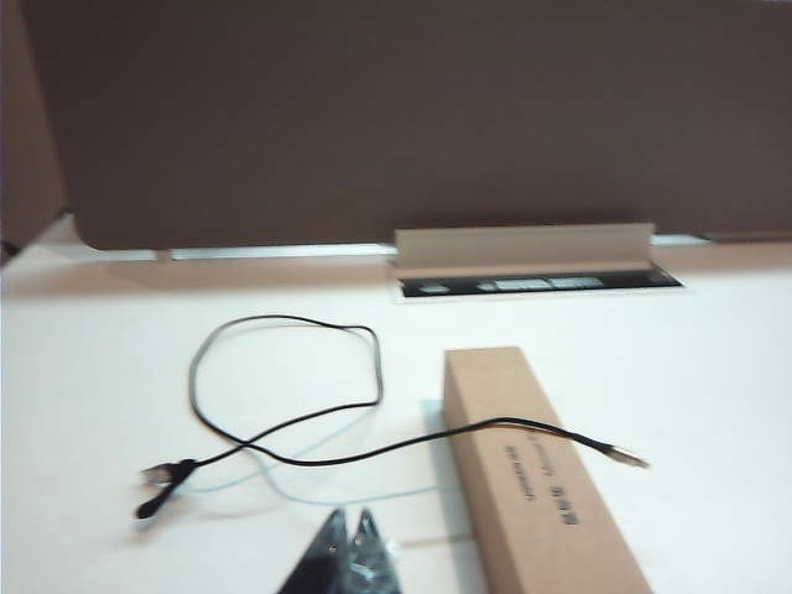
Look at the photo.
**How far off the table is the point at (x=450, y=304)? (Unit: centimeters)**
0.0

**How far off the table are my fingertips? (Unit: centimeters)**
24.6

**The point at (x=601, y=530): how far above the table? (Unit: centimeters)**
6.7

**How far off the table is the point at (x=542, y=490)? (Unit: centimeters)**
6.7

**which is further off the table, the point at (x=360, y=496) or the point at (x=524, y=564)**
point at (x=524, y=564)

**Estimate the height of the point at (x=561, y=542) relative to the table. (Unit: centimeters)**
6.7

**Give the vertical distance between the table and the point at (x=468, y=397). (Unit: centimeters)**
6.6

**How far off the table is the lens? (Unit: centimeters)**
32.4

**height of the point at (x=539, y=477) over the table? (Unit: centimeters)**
6.6

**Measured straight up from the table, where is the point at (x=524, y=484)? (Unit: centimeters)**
6.7

